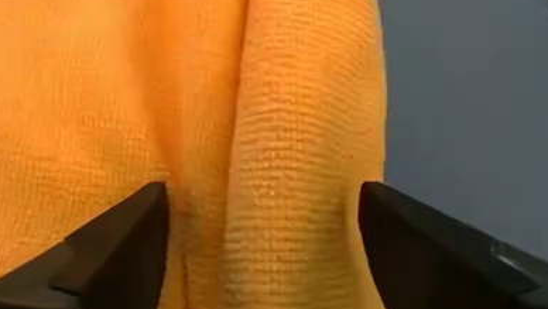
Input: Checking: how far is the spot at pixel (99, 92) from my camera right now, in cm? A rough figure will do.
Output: 12cm
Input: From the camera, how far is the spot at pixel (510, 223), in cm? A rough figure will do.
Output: 16cm
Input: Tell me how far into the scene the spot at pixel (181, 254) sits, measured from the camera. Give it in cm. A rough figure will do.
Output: 11cm
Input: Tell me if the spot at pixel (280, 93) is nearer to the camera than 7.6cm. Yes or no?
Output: no
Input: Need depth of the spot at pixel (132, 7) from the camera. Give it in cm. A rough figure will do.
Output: 13cm
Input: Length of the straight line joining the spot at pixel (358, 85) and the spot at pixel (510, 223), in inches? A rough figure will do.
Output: 3in
